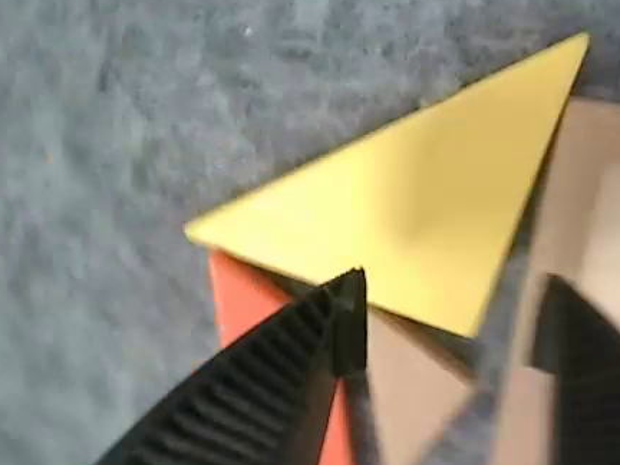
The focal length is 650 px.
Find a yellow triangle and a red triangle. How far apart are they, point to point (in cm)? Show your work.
Yellow triangle: at (418, 201), depth ≈ 14.1 cm
Red triangle: at (246, 297), depth ≈ 15.3 cm
Offset across the image ≈ 4.6 cm
Depth offset = 15.3 − 14.1 = 1.2 cm
Total distance = √(offset across the image² + depth offset²) = √(4.6² + 1.2²) = 4.8 cm
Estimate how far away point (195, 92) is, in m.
0.149
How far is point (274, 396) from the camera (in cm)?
9.2
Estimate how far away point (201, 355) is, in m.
0.168
